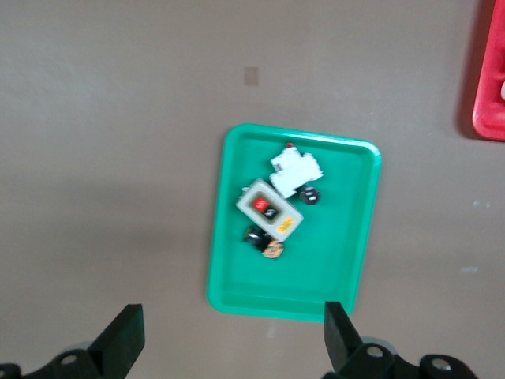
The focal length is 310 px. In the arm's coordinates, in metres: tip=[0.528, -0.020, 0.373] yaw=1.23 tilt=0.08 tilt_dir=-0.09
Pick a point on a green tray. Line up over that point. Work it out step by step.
Green tray: at (316, 272)
Going straight down, the gripper lands at: (244, 197)
Gap right in the image ~ 0.129 m
Gap up in the image ~ -0.153 m
Image right, in the arm's axes = (cos(yaw), sin(yaw)) = (cos(1.23), sin(1.23)) = (0.334, 0.942)
Image up, in the arm's axes = (-sin(yaw), cos(yaw)) = (-0.942, 0.334)
Move = gap right * image right + gap up * image up = 0.129 * (0.334, 0.942) + (-0.153) * (-0.942, 0.334) = (0.187, 0.070) m
New position = tip + move = (0.528, -0.020) + (0.187, 0.070) = (0.715, 0.050) m
Length of the move = sqrt(0.187**2 + 0.070**2) = 0.200 m
Lined up before moving (within 0.02 m)? 0.200 >= 0.02, so no
